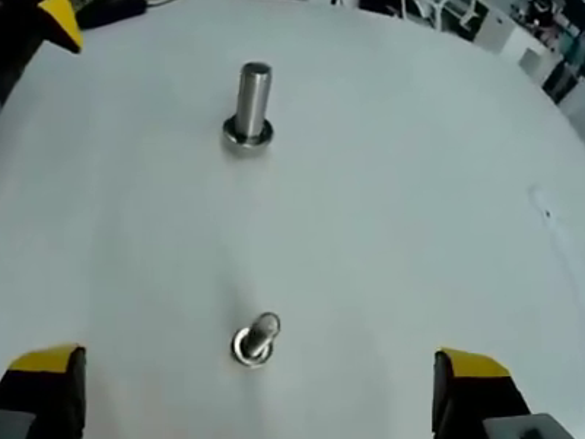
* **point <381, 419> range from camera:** 6 inches.
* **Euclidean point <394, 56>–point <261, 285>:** 15 inches.
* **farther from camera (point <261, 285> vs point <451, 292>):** Point <451, 292>.
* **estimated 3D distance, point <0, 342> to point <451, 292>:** 12 inches.
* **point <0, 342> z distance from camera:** 4 inches.
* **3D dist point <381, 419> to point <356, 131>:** 9 inches.
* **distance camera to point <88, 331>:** 5 inches.
